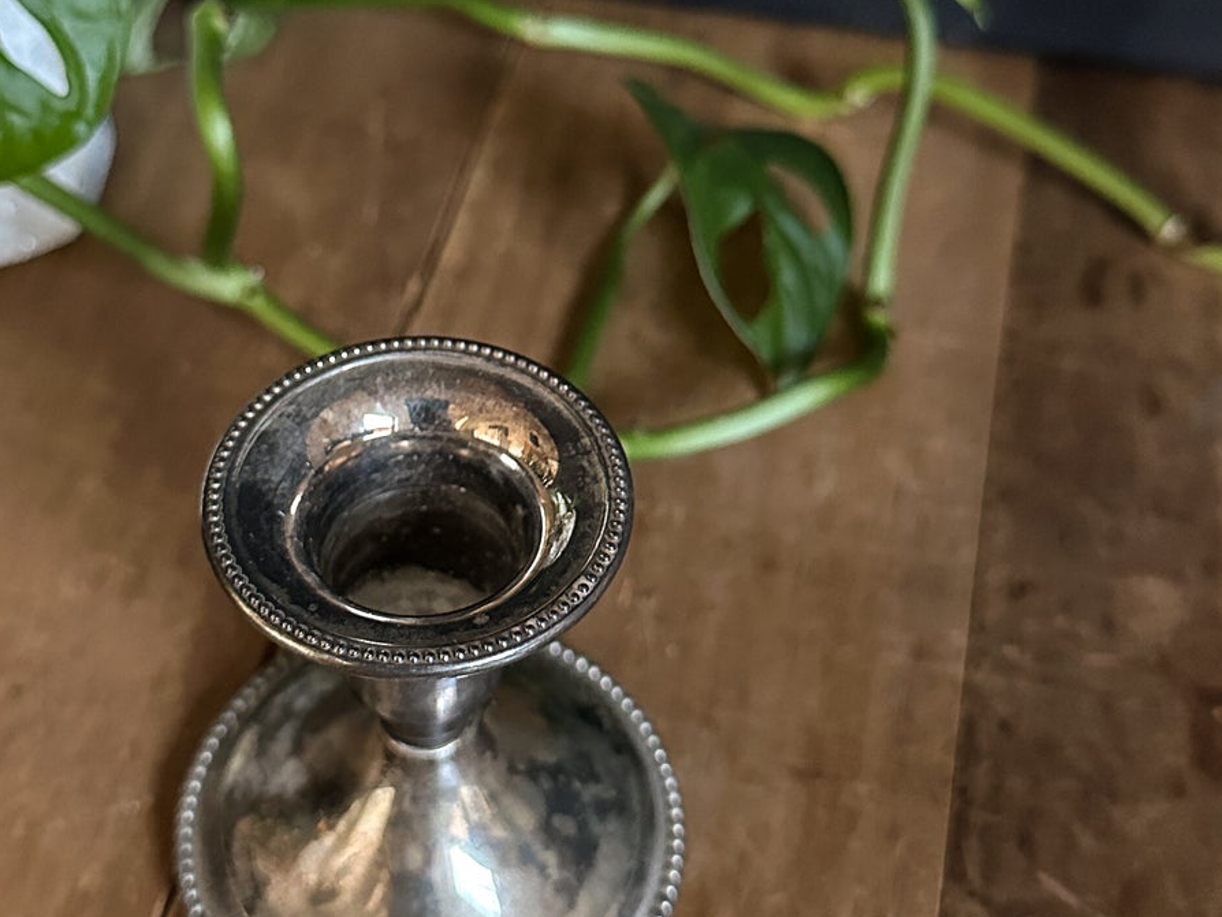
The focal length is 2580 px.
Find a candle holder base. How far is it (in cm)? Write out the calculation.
Location: (433, 865)
Edge pixels: (181, 875), (681, 854)
Size in pixels = √((681 - 181)² + (875 - 854)²) = 500 px
Physical size ≈ 8.2 cm
Depth = focal length × physical size / size in pixels = 2580 × 8.2 / 500 = 42.3 cm
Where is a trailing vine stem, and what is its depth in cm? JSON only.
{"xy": [744, 77], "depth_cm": 57.3}
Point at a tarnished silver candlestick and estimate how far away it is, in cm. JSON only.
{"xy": [428, 720], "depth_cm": 41.0}
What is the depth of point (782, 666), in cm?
46.9
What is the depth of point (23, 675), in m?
0.47
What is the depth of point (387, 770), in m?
0.42
